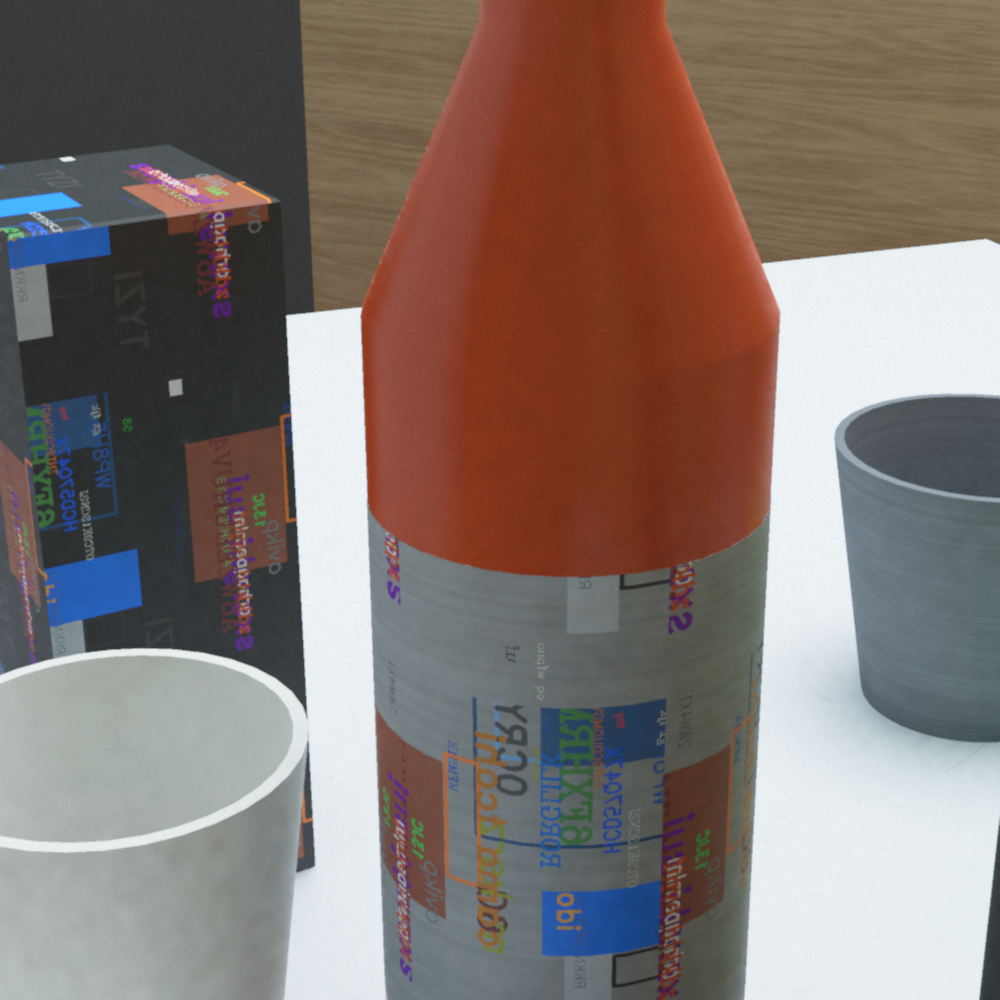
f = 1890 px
**how far away is the spot at pixel 718,392 from the camera in this shot
Use meters.**
Roughly 0.318 m from the viewpoint.

**Distance of the box at 147,419 relative to the spot at pixel 217,348 (meters)?**
That's roughly 0.023 m.

**Which object, the box at 147,419 or the spot at pixel 618,980, has more distance to the camera?**
The box at 147,419.

**What's the camera's distance to the spot at pixel 244,931 (meters)?**
0.371 m.

**The spot at pixel 437,360 closer than the spot at pixel 855,987? Answer yes or no.**
Yes.

**Find the distance between the spot at pixel 217,564 and the camera. Use meters.**
Approximately 0.461 m.

